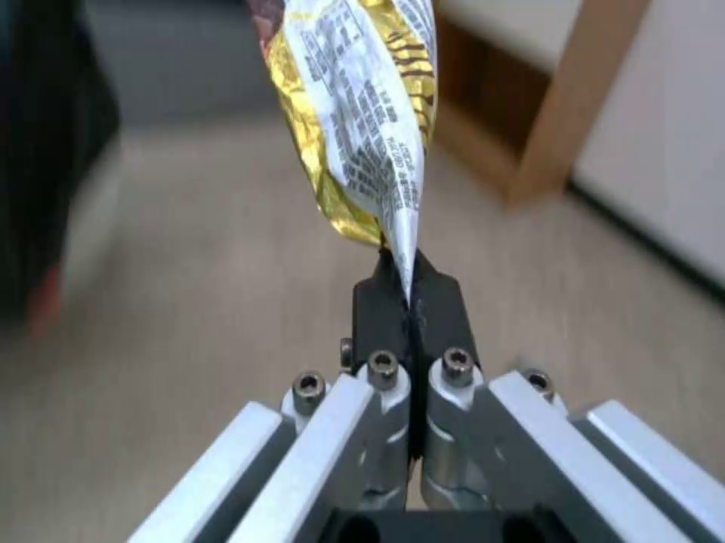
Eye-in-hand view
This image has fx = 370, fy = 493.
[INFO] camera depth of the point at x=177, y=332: 47.9 centimeters
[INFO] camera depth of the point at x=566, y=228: 96.6 centimeters
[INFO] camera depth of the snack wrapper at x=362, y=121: 12.3 centimeters
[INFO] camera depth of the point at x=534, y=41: 78.8 centimeters
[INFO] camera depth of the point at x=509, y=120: 114.9 centimeters
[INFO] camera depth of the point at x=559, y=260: 85.0 centimeters
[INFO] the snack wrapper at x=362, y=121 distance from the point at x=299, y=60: 3.7 centimeters
